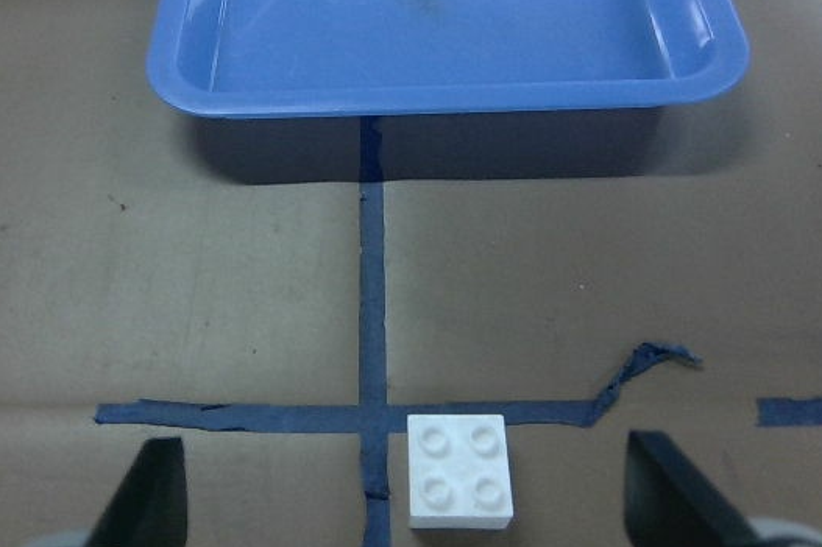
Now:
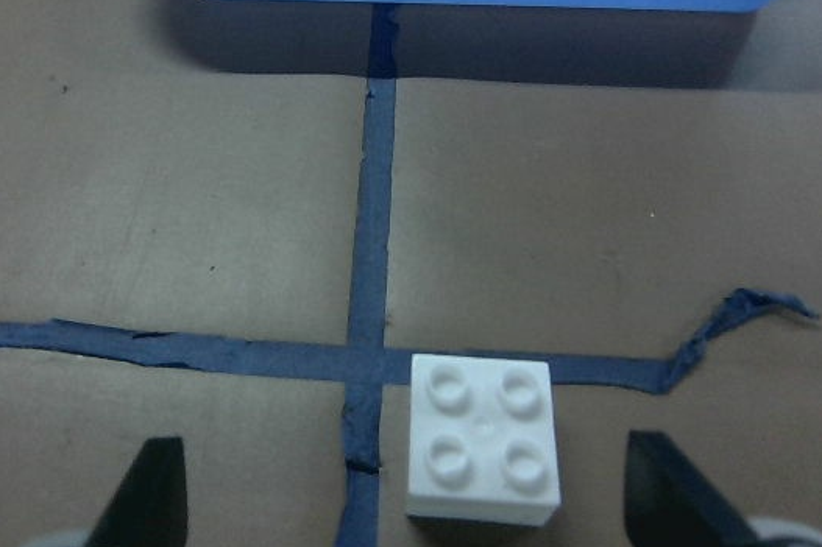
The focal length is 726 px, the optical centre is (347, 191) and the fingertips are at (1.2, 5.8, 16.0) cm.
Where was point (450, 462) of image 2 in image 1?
[437, 491]
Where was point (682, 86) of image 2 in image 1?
[605, 175]
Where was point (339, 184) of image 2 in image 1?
[344, 275]
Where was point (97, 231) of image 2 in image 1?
[164, 326]
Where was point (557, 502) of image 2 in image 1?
[511, 514]
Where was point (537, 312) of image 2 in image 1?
[497, 369]
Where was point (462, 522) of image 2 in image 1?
[449, 530]
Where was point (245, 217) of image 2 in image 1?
[275, 307]
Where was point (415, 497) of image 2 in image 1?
[415, 517]
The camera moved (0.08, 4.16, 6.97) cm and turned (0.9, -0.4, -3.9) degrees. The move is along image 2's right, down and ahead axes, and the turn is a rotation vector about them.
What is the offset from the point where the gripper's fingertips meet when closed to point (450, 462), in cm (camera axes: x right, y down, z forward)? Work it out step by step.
Same point in image 1: (437, 491)
Lens distortion: small
Corrected for the turn = (437, 491) rotated by (-0.9, 0.4, 3.9) degrees = (422, 510)
Disparity in y = 510 − 462 = 48 px
Pixels from centre = 510 − 191 = 319 px
Depth = (focal length × move down − pixels from centre × move ahead) ÷ disparity = (726 × 4.16 − 319 × 6.97) ÷ 48 = (3020.16 − 2223.43) ÷ 48 = 796.73 ÷ 48 = 16.6 cm
Right of the camera = (x − centre x) × depth ÷ focal length = (450 − 347) × 16.6 ÷ 726 = 2.4 cm
Down from the camera = (y − centre y) × depth ÷ focal length = (462 − 191) × 16.6 ÷ 726 = 6.2 cm
From the fingertips = (right, down, depth) − fingertips = (2.4, 6.2, 16.6) − (1.2, 5.8, 16.0) = (1.2, 0.4, 0.6) cm
Would the fingertips close on that exact spot? maybe
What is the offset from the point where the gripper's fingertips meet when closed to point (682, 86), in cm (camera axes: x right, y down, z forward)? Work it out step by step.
Same point in image 1: (605, 175)
Lens distortion: small
Corrected for the turn = (605, 175) rotated by (-0.9, 0.4, 3.9) degrees = (611, 204)
Disparity in y = 204 − 86 = 118 px
Pixels from centre = 204 − 191 = 13 px
Depth = (focal length × move down − pixels from centre × move ahead) ÷ disparity = (726 × 4.16 − 13 × 6.97) ÷ 118 = (3020.16 − 90.61) ÷ 118 = 2929.55 ÷ 118 = 24.8 cm
Right of the camera = (x − centre x) × depth ÷ focal length = (682 − 347) × 24.8 ÷ 726 = 11.4 cm
Down from the camera = (y − centre y) × depth ÷ focal length = (86 − 191) × 24.8 ÷ 726 = -3.6 cm
From the fingertips = (right, down, depth) − fingertips = (11.4, -3.6, 24.8) − (1.2, 5.8, 16.0) = (10.2, -9.4, 8.8) cm
Would the fingertips close on that exact spot? no
